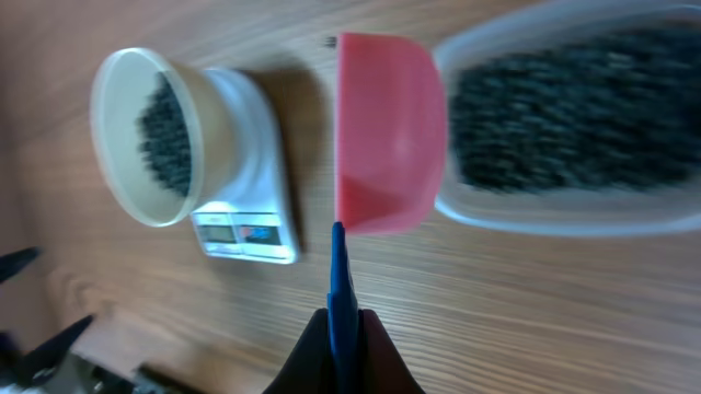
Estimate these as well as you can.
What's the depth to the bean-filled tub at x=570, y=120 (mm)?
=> 214 mm.
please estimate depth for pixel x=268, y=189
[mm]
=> Roughly 372 mm from the viewpoint.
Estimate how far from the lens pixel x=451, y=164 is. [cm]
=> The camera is 24.7 cm from pixel x=451, y=164.
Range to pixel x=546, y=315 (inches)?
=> Close to 10.9 in.
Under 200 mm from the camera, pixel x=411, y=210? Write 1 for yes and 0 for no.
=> 1
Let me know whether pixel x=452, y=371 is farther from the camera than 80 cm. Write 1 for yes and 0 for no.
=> 0
